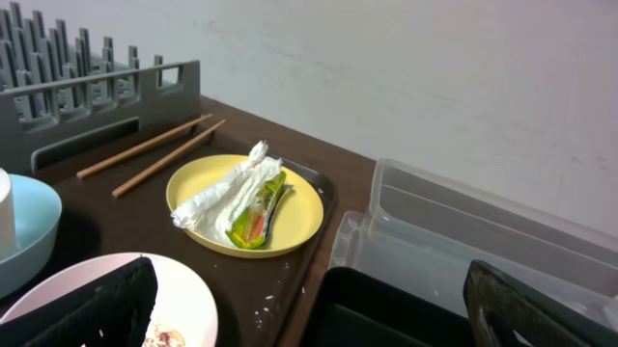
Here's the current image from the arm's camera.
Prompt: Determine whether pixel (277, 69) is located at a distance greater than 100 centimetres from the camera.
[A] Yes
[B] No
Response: B

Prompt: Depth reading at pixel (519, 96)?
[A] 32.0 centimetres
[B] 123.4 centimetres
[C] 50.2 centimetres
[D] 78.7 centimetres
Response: C

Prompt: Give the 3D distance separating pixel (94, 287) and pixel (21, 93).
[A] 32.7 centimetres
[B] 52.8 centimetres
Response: A

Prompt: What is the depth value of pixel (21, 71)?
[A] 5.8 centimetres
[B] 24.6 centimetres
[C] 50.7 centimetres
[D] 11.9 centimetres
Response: C

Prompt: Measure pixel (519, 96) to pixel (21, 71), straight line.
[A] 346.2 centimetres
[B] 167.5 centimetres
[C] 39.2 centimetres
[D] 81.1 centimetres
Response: D

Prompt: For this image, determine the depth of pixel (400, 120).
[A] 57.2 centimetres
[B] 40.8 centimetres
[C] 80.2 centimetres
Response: A

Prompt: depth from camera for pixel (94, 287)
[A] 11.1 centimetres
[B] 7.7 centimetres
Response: B

